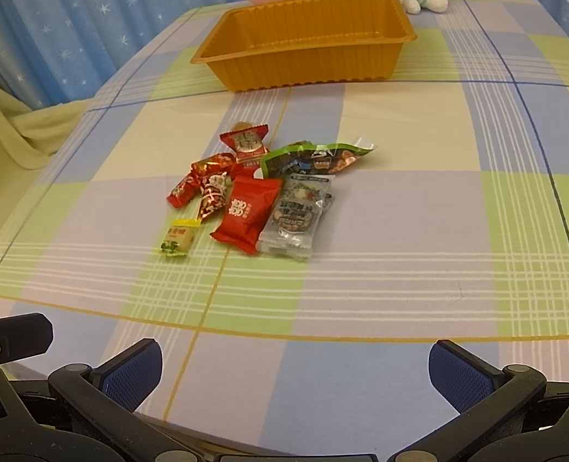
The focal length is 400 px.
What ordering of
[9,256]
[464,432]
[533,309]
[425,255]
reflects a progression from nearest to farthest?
[464,432] → [533,309] → [425,255] → [9,256]

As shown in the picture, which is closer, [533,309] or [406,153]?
[533,309]

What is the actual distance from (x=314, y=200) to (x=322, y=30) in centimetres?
38.9

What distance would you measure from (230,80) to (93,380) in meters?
0.48

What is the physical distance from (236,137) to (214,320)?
0.19 metres

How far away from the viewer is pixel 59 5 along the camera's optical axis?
0.97 m

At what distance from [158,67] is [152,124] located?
0.19 metres

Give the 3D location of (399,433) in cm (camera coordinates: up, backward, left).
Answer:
(-12.5, -22.5, -7.1)

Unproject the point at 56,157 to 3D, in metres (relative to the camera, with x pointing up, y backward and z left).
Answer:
(0.112, -0.538, 0.340)

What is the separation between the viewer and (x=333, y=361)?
267 millimetres

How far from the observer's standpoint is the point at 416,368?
250 mm

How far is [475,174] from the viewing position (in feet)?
1.16

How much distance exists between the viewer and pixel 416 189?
354mm

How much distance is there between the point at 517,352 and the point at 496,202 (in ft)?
0.47

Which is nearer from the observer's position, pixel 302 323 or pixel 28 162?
pixel 302 323

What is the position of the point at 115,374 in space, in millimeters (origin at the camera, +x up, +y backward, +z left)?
(-37, -97, 45)

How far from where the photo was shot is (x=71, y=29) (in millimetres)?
1043

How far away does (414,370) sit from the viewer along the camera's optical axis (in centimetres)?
24.9

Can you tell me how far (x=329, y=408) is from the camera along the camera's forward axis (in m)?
0.24

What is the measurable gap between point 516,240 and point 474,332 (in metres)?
0.10

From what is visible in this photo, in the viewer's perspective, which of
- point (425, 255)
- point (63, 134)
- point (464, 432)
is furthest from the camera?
point (63, 134)

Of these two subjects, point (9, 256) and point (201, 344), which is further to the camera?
point (9, 256)

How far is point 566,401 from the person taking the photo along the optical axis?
0.230 ft
